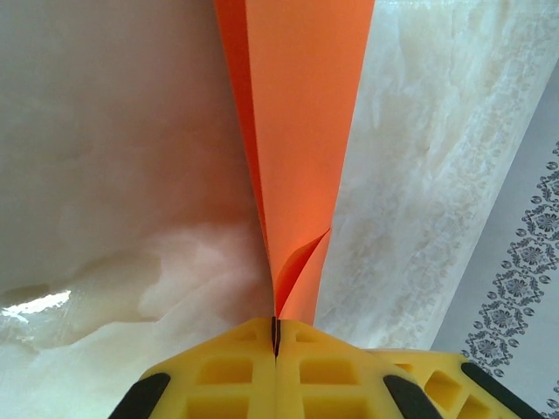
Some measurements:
Question: Which horizontal and vertical shift centers the end effector on the paper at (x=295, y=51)?
Options: right: 0.6 centimeters, then up: 7.0 centimeters | right: 0.6 centimeters, then down: 7.0 centimeters
Answer: right: 0.6 centimeters, then up: 7.0 centimeters

Question: How much more forward travel do the fingers need to be level with the paper?
Options: 5.3 centimeters | 10.2 centimeters
Answer: 5.3 centimeters

